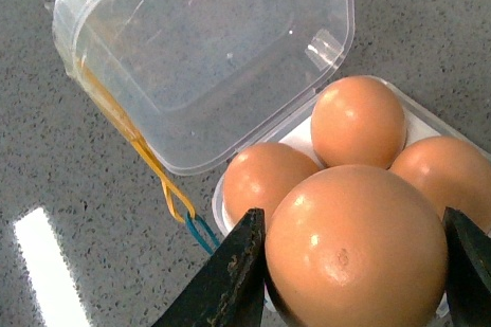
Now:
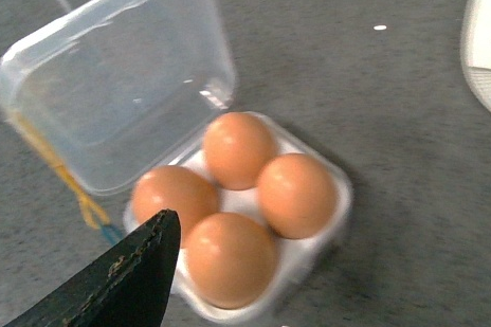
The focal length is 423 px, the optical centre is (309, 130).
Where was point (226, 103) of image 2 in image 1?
[336, 63]
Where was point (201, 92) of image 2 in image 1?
[307, 47]
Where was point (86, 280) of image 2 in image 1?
on the gripper
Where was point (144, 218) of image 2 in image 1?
[240, 211]
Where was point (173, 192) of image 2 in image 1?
[277, 179]
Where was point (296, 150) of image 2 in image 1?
[432, 129]
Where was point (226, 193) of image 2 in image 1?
hidden
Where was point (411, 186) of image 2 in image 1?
out of view
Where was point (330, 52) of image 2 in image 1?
[453, 4]
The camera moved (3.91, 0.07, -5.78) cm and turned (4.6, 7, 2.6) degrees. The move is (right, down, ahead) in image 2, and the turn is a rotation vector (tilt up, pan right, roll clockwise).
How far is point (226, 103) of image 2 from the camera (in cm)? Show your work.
Match in image 1: (336, 63)
Lens distortion: small
With the camera's turn undone = (336, 63) rotated by (-4.6, -7, -2.6) degrees = (282, 98)
Disparity in x = 282 - 226 = 56 px
Pixels from centre = 282 - 309 = -27 px
Depth = (focal length · move right - pixels from centre · move ahead) / disparity = (423 · 3.91 - (-27) · (-5.78)) / 56 = (1653.93 - 156.06) / 56 = 1497.87 / 56 = 26.7 cm
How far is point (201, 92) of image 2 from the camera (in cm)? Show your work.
Match in image 1: (307, 47)
Lens distortion: small
With the camera's turn undone = (307, 47) rotated by (-4.6, -7, -2.6) degrees = (252, 83)
Disparity in x = 252 - 201 = 51 px
Pixels from centre = 252 - 309 = -57 px
Depth = (focal length · move right - pixels from centre · move ahead) / disparity = (423 · 3.91 - (-57) · (-5.78)) / 51 = (1653.93 - 329.46) / 51 = 1324.47 / 51 = 26.0 cm
